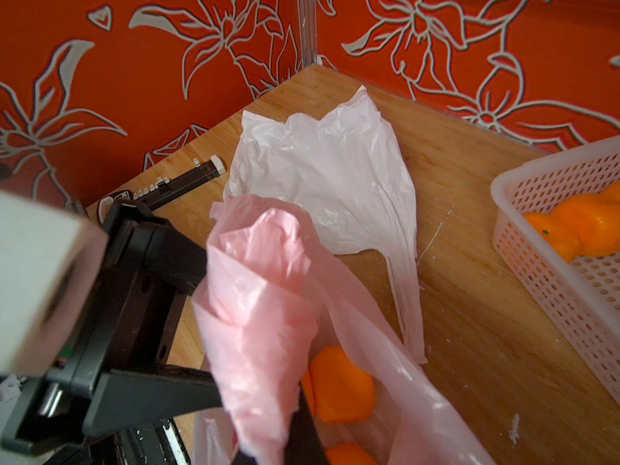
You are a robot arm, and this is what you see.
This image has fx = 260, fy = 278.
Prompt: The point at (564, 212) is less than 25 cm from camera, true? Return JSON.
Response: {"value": false}

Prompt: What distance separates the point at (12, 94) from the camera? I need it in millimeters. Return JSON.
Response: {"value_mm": 388}

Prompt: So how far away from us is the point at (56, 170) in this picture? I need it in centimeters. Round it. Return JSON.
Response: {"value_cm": 49}

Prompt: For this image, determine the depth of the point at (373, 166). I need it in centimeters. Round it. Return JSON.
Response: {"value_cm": 45}

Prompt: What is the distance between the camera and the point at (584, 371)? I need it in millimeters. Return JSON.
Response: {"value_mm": 333}

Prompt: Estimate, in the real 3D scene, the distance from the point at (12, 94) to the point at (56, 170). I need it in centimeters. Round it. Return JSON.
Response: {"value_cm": 14}

